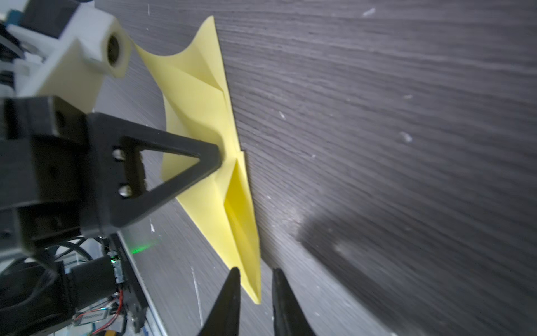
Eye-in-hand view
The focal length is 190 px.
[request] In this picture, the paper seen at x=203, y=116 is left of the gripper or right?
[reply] Left
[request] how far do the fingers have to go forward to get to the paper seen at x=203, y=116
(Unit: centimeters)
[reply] 9.4 cm
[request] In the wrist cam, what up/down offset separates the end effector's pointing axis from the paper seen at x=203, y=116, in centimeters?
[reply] Up: 5.5 cm
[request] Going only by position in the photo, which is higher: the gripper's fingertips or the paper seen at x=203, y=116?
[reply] The paper seen at x=203, y=116
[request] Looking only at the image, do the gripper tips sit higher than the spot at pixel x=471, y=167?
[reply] No
